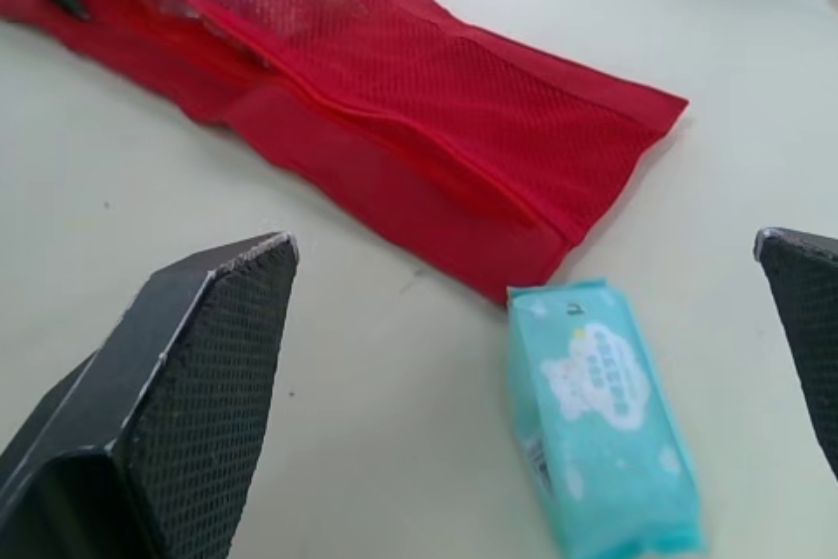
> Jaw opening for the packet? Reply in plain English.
roughly 4.8 centimeters
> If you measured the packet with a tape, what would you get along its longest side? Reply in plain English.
I'd guess 9.2 centimeters.
